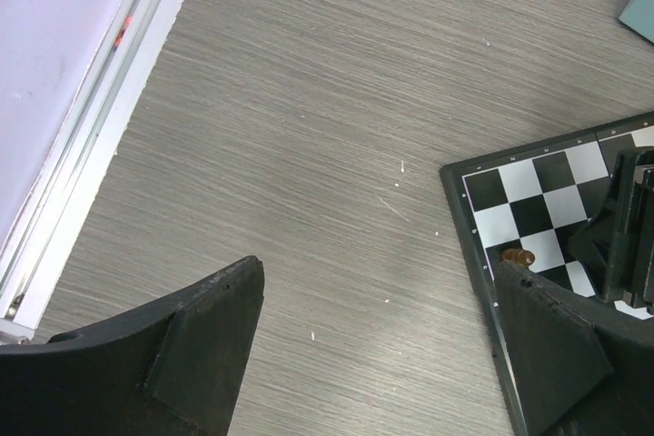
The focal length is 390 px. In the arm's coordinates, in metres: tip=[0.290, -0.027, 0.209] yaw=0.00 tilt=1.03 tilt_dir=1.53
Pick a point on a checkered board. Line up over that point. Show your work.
Checkered board: at (525, 191)
Spot straight below the gripper: (365, 275)
Gap right in the picture ≈ 0.137 m
Gap up in the picture ≈ 0.072 m
Picture right, in the arm's axes = (cos(yaw), sin(yaw)) = (cos(0.00), sin(0.00)) = (1.000, 0.000)
Picture up, in the arm's axes = (-sin(yaw), cos(yaw)) = (0.000, 1.000)
Move = gap right × picture right + gap up × picture up = 0.137 × (1.000, 0.000) + 0.072 × (0.000, 1.000) = (0.137, 0.072) m
New position = tip + move = (0.290, -0.027) + (0.137, 0.072) = (0.427, 0.045) m
Length of the move = √(0.137² + 0.072²) = 0.155 m
Already lined up (within 0.02 m)? 0.155 ≥ 0.02, so no
